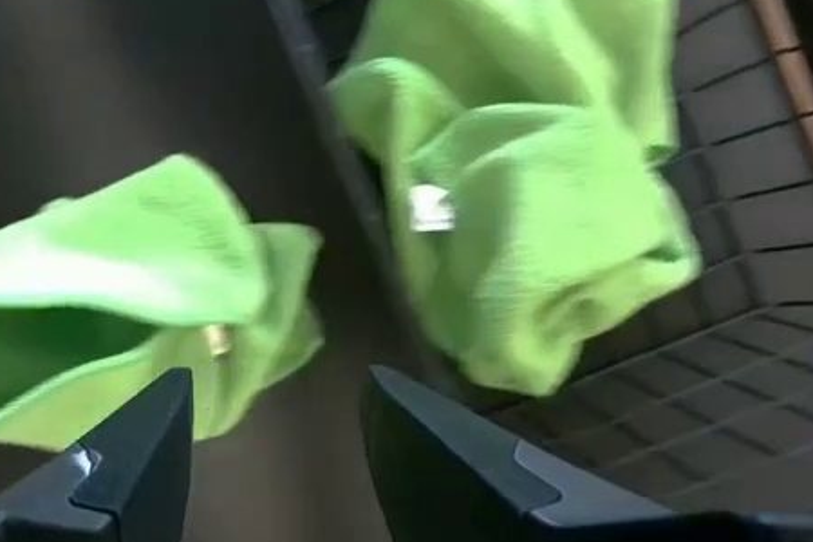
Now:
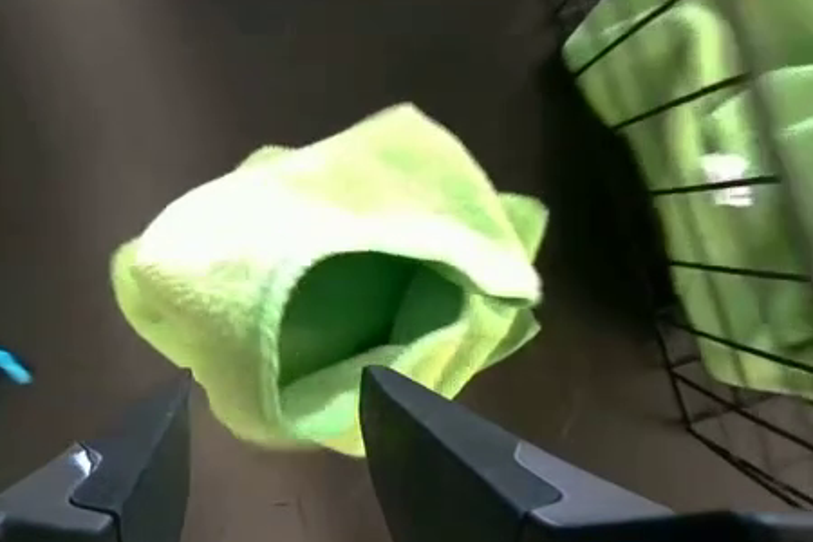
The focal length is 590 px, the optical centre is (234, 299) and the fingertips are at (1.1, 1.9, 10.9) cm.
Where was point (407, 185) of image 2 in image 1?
[166, 223]
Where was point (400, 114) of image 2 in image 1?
[167, 164]
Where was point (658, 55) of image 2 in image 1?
[370, 102]
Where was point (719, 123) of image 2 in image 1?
[426, 157]
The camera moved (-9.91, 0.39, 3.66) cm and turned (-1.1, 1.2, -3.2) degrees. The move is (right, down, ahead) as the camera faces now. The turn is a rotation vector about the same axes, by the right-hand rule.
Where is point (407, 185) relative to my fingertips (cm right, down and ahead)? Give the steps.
Match in image 1: (166, 223)
Lens distortion: small
Corrected for the turn = (166, 223) rotated by (1.1, -1.2, 3.2) degrees = (158, 207)
Disparity in x = 158 - 407 = -249 px
Pixels from centre = 158 - 234 = -76 px
Depth = (focal length * move right - pixels from centre * move ahead) / disparity = (590 * (-9.91) - (-76) * 3.66) / (-249) = (-5846.9 - (-278.16)) / (-249) = -5568.74 / (-249) = 22.4 cm
Right of the camera = (x - centre x) * depth / focal length = (407 - 234) * 22.4 / 590 = 6.6 cm
Down from the camera = (y - centre y) * depth / focal length = (185 - 299) * 22.4 / 590 = -4.3 cm
From the fingertips = (right, down, depth) - fingertips = (6.6, -4.3, 22.4) - (1.1, 1.9, 10.9) = (5.5, -6.2, 11.5) cm
Between the fingers? no
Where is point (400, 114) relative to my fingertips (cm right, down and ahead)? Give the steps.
Match in image 1: (167, 164)
Lens distortion: small
Corrected for the turn = (167, 164) rotated by (1.1, -1.2, 3.2) degrees = (162, 148)
Disparity in x = 162 - 400 = -238 px
Pixels from centre = 162 - 234 = -72 px
Depth = (focal length * move right - pixels from centre * move ahead) / disparity = (590 * (-9.91) - (-72) * 3.66) / (-238) = (-5846.9 - (-263.52)) / (-238) = -5583.38 / (-238) = 23.5 cm
Right of the camera = (x - centre x) * depth / focal length = (400 - 234) * 23.5 / 590 = 6.6 cm
Down from the camera = (y - centre y) * depth / focal length = (114 - 299) * 23.5 / 590 = -7.4 cm
From the fingertips = (right, down, depth) - fingertips = (6.6, -7.4, 23.5) - (1.1, 1.9, 10.9) = (5.5, -9.3, 12.6) cm
Between the fingers? no
